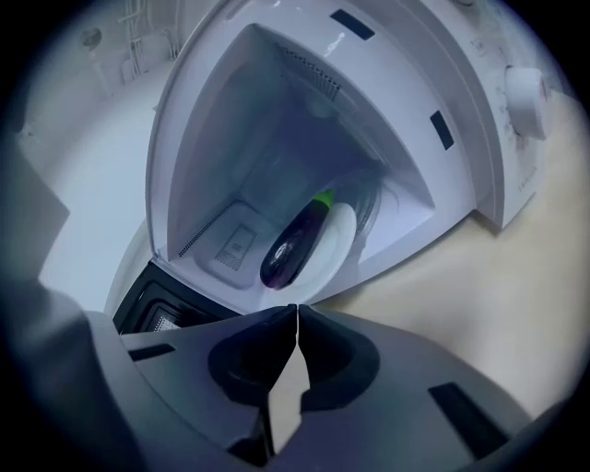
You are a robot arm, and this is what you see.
Width of the eggplant located at (288, 256) greater than 3 inches? no
Whats the length of the eggplant located at (288, 256)
Use inches. 6
distance camera the eggplant located at (288, 256)
Use inches. 6
